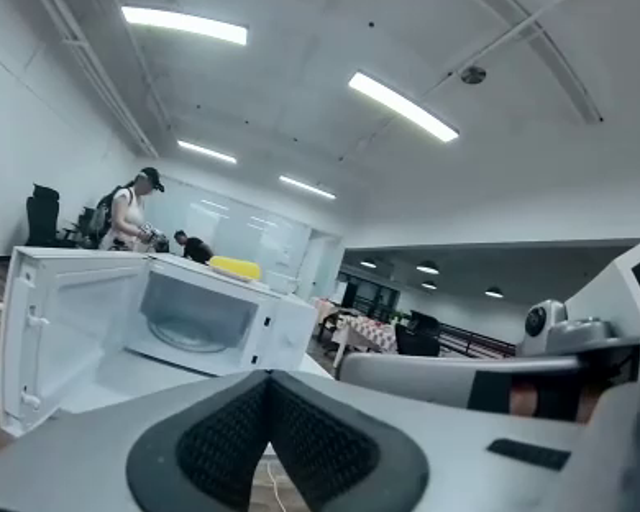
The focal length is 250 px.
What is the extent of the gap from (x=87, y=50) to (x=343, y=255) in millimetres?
5876

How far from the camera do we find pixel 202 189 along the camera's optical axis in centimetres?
512.1

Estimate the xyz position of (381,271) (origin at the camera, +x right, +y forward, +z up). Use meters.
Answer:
(1.469, 5.968, -0.370)

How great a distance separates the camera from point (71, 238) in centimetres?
255.1

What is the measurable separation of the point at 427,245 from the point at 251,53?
3.879 metres

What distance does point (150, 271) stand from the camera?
48.6 cm

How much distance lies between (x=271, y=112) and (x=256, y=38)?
1.632m

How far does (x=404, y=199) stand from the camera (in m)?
4.697

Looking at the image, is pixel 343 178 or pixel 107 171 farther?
pixel 343 178

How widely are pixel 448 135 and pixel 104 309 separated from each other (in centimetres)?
287.3

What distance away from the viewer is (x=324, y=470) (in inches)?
2.83

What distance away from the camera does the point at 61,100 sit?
1.774m

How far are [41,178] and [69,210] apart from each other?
0.887m

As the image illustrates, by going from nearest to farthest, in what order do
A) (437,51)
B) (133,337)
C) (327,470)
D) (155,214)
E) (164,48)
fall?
(327,470) → (133,337) → (437,51) → (164,48) → (155,214)

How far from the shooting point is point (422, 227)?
13.802ft

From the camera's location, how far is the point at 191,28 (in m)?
1.468

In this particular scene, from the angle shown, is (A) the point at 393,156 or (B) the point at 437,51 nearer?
(B) the point at 437,51

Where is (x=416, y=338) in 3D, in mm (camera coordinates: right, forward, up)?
(818, 2033, -687)

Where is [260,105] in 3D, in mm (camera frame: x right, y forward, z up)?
(-963, 3866, 2662)

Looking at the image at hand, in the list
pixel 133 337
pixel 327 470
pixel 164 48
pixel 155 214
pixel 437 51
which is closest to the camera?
pixel 327 470

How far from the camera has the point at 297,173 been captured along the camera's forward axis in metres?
5.690

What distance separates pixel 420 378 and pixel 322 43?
3399 millimetres

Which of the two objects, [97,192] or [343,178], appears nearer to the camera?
[97,192]
